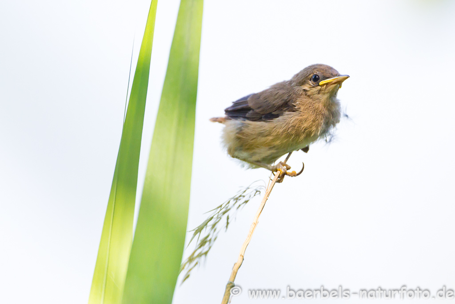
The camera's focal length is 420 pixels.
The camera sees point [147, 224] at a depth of 15.0 cm.
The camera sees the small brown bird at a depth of 23.5 cm.
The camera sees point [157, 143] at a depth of 15.8 cm.
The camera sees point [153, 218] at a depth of 15.2 cm.
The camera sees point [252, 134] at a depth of 24.4 cm.
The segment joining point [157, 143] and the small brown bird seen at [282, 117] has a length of 9.7 cm.
